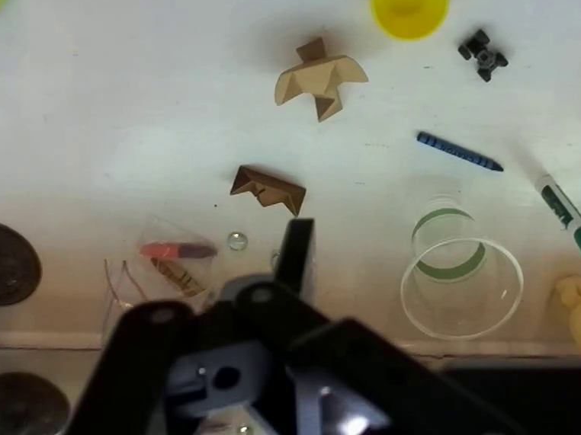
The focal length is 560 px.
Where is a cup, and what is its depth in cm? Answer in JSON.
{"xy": [462, 283], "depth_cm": 54.5}
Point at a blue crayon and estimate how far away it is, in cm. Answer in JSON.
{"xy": [425, 139], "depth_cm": 48.8}
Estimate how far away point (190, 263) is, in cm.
53.4
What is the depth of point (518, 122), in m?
0.490
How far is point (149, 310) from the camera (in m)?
0.107
